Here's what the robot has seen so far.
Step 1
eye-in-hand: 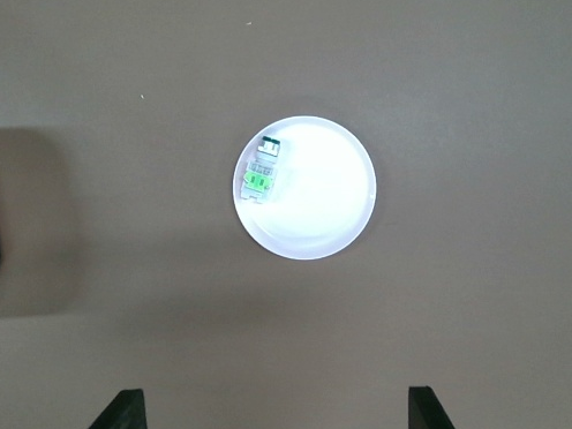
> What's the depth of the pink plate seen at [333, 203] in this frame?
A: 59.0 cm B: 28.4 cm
A
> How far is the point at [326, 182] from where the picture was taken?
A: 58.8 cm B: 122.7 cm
A
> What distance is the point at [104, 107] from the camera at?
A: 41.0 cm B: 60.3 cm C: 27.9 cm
B
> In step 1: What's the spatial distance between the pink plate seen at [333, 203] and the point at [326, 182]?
2.9 cm
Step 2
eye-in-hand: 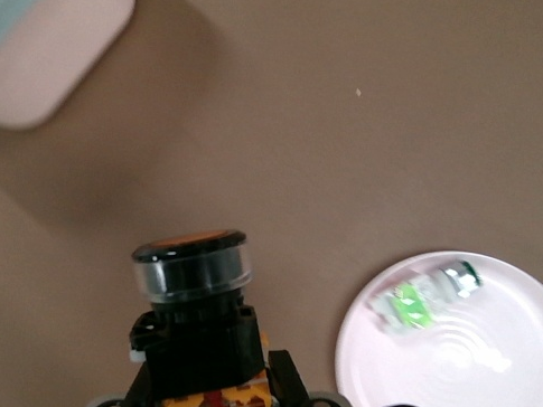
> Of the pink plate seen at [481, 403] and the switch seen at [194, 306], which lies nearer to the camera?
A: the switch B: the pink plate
A
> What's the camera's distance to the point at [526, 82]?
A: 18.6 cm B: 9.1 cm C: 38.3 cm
C
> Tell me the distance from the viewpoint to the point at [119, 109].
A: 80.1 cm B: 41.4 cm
B
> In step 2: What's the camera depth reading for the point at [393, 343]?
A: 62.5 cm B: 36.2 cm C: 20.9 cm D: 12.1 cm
B
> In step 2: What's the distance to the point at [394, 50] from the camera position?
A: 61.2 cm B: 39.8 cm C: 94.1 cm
B
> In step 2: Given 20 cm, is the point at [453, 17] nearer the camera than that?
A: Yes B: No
B
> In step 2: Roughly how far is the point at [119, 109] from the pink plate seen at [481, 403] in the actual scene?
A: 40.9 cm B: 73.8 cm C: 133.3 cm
A
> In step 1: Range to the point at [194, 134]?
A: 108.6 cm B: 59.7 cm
B
